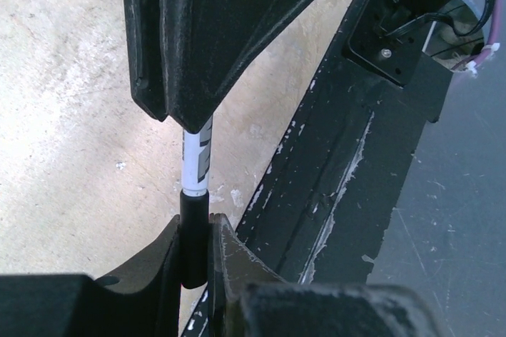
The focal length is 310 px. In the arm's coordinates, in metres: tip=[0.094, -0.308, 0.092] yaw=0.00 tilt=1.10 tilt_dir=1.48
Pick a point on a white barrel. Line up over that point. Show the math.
White barrel: at (197, 162)
Spot straight below the gripper: (201, 218)
Error right in the image ≈ -0.009 m
Error up in the image ≈ 0.014 m
Image right, in the arm's axes = (cos(yaw), sin(yaw)) = (cos(0.00), sin(0.00)) = (1.000, 0.000)
Image up, in the arm's axes = (-sin(yaw), cos(yaw)) = (0.000, 1.000)
Move = error right × image right + error up × image up = -0.009 × (1.000, 0.000) + 0.014 × (0.000, 1.000) = (-0.009, 0.014) m
Target = tip + move = (0.094, -0.308) + (-0.009, 0.014) = (0.085, -0.294) m
Distance to move = √((-0.009)² + 0.014²) = 0.017 m
Lined up already (within 0.02 m)? 0.017 < 0.02, so yes
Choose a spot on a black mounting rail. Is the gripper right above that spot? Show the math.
Black mounting rail: at (339, 180)
Spot straight below the gripper: (201, 218)
Error right in the image ≈ 0.126 m
Error up in the image ≈ 0.041 m
Image right, in the arm's axes = (cos(yaw), sin(yaw)) = (cos(0.00), sin(0.00)) = (1.000, 0.000)
Image up, in the arm's axes = (-sin(yaw), cos(yaw)) = (0.000, 1.000)
Move = error right × image right + error up × image up = 0.126 × (1.000, 0.000) + 0.041 × (0.000, 1.000) = (0.126, 0.041) m
Target = tip + move = (0.094, -0.308) + (0.126, 0.041) = (0.220, -0.267) m
Distance to move = √(0.126² + 0.041²) = 0.133 m
Lined up (within 0.02 m)? 0.133 ≥ 0.02, so no
